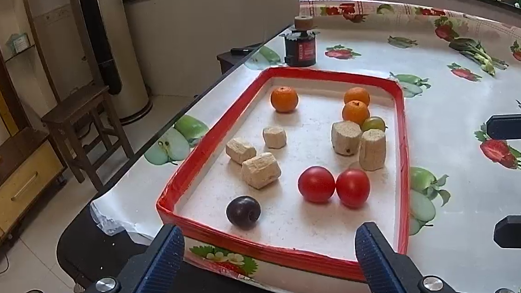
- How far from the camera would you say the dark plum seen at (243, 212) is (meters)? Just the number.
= 0.225
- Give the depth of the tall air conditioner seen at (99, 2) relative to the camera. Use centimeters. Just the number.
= 138.5
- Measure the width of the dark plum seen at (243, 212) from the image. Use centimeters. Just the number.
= 2.8
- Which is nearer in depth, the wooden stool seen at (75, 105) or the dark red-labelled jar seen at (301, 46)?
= dark red-labelled jar
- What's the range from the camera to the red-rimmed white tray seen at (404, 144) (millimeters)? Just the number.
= 269
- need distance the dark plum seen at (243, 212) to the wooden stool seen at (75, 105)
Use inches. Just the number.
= 57.3
